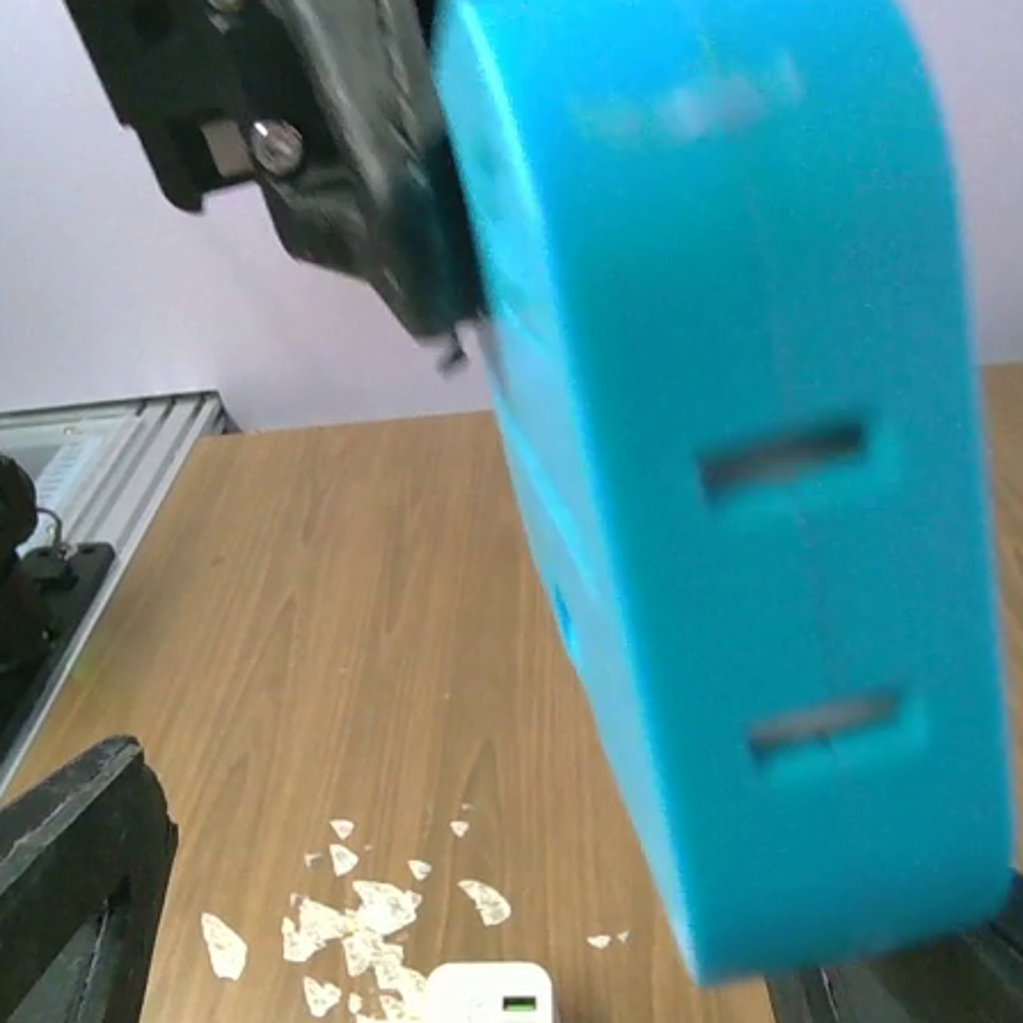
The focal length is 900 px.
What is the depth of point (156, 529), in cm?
67.1
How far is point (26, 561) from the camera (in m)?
0.643
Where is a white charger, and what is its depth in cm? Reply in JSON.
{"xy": [465, 989], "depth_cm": 33.8}
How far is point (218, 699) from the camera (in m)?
0.522
